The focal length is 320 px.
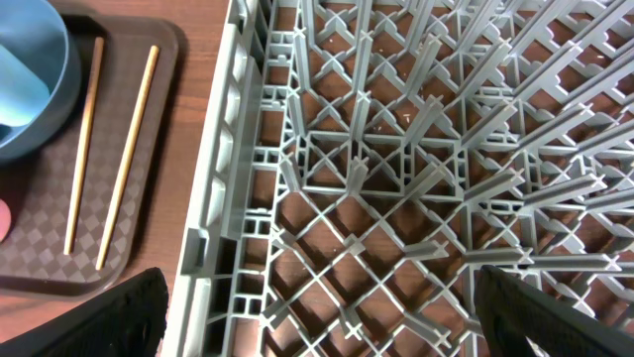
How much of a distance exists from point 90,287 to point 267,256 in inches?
6.63

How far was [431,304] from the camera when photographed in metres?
0.276

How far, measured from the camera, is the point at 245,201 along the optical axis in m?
0.292

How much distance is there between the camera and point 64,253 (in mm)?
302

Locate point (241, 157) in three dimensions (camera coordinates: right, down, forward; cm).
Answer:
(-6.3, -1.7, 27.8)

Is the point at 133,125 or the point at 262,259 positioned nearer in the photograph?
the point at 262,259

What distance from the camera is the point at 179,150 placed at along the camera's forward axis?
0.329 metres

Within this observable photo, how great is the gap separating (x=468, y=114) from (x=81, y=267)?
1.308 feet

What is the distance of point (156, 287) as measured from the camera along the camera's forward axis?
0.096 metres

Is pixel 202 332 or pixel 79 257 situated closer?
pixel 202 332

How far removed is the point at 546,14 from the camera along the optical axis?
279mm

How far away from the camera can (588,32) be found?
29.5cm

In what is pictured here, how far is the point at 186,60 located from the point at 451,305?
0.364 m

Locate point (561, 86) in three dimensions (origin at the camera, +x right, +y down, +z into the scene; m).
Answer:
(0.253, -0.092, 0.325)

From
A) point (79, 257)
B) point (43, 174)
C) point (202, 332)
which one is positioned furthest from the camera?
point (43, 174)

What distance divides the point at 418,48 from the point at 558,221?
0.688 ft

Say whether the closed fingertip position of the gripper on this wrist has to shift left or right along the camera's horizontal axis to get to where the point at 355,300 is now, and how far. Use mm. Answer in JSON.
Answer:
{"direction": "right", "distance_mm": 36}

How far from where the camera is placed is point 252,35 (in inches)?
11.63

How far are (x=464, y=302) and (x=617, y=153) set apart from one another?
202mm

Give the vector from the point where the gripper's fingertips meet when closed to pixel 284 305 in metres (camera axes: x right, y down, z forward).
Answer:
(-0.024, 0.073, 0.173)

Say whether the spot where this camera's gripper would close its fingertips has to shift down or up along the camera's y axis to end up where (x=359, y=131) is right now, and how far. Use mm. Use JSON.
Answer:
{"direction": "up", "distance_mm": 76}

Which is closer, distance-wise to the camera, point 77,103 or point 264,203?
point 264,203

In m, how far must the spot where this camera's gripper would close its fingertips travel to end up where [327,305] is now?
0.204

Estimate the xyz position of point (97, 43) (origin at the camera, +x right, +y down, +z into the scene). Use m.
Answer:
(-0.245, -0.151, 0.360)

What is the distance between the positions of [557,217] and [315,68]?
0.269 metres

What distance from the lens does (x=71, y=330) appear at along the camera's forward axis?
0.064m

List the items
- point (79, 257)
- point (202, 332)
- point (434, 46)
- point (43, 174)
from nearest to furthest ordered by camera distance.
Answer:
point (202, 332) → point (434, 46) → point (79, 257) → point (43, 174)
